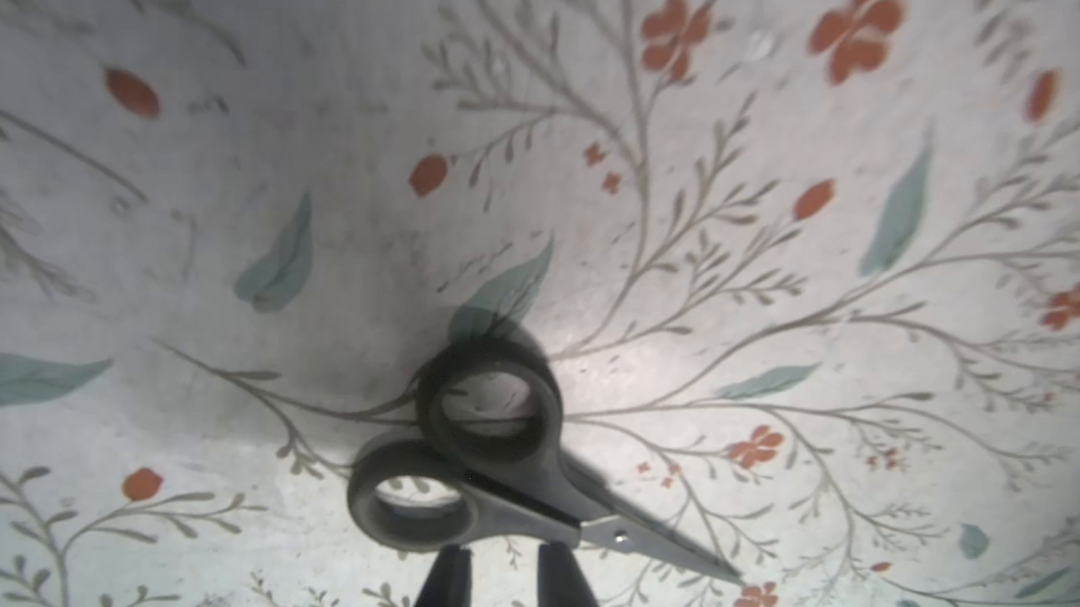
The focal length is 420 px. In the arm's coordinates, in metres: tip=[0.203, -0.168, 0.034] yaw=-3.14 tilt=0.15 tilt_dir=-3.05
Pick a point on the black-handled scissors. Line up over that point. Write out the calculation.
Black-handled scissors: pixel (527, 492)
Spot straight below the gripper: (489, 494)
Offset right in the picture ≈ 0.011 m
Offset up in the picture ≈ -0.002 m
Picture right, in the arm's axes = (cos(yaw), sin(yaw)) = (cos(-3.14), sin(-3.14)) = (-1.000, -0.002)
Picture up, in the arm's axes = (-sin(yaw), cos(yaw)) = (0.002, -1.000)
Move = offset right · picture right + offset up · picture up = 0.011 · (-1.000, -0.002) + (-0.002) · (0.002, -1.000) = (-0.011, 0.002) m
New position = tip + move = (0.203, -0.168) + (-0.011, 0.002) = (0.192, -0.166) m
Length of the move = √((-0.011)² + 0.002²) = 0.011 m
Already lined up (within 0.02 m)? 0.011 < 0.02, so yes
